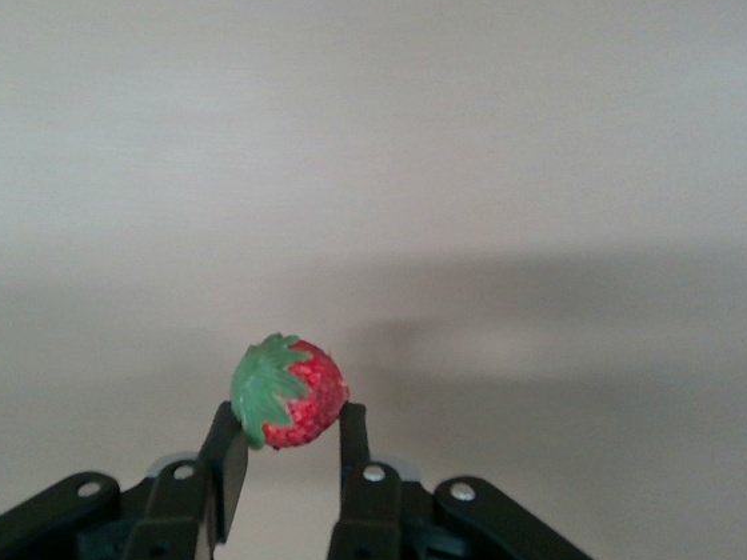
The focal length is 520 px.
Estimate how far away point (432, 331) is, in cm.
23.1
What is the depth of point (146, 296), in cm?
24.5
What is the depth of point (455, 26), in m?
0.218
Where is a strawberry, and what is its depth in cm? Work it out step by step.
Position in the image: (288, 387)
Edge pixels: (235, 415), (335, 365)
Apparent size = √((335 − 235)² + (415 − 365)²) = 112 px
Actual size ≈ 3.1 cm
Distance from the camera = focal length × actual size / apparent size = 520 × 3.1 / 112 = 14.4 cm
